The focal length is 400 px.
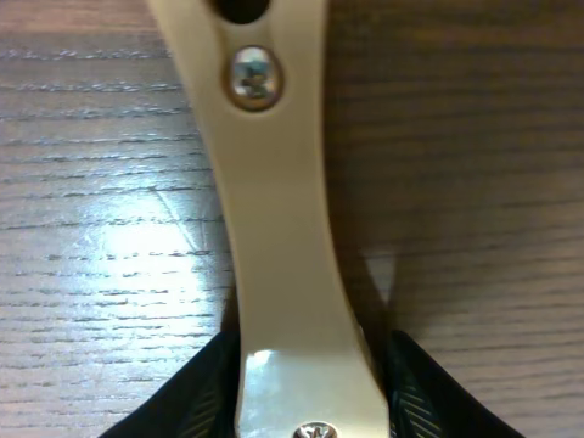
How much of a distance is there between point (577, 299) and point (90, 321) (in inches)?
4.56

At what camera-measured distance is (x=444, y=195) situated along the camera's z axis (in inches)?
3.18

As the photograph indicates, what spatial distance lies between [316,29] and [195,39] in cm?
2.0

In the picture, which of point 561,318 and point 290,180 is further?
point 561,318

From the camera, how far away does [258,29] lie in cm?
6.3

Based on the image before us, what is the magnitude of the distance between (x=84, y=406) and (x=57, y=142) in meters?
0.070

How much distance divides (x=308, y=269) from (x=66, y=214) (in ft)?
0.169

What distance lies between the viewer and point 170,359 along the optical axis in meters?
0.099

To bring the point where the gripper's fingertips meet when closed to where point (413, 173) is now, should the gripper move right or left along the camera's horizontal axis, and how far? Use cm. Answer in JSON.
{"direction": "right", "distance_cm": 2.1}

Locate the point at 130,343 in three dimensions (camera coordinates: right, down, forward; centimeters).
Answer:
(-3.9, 3.0, 9.7)

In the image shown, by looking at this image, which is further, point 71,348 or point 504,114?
point 71,348

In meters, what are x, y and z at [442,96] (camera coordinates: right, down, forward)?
(0.028, -0.023, 0.073)

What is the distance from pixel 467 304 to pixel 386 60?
0.193ft

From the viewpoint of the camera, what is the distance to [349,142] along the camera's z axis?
0.251 feet

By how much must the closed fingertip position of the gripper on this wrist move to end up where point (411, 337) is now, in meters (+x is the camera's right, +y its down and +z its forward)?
(0.025, -0.006, 0.000)

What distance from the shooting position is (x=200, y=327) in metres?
0.095

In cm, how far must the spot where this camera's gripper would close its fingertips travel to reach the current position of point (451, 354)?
3.7

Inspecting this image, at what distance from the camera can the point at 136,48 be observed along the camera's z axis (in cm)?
7.0

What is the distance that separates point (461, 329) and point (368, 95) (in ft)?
0.200

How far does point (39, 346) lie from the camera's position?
0.097m

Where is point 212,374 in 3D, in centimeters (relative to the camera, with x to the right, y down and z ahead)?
(-1.6, 3.1, 7.8)

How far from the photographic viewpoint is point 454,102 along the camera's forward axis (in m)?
0.073

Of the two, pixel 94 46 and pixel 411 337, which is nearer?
pixel 94 46

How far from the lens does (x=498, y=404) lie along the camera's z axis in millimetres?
105

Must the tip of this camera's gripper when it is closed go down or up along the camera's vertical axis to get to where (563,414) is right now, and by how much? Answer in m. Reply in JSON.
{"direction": "down", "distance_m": 0.020}
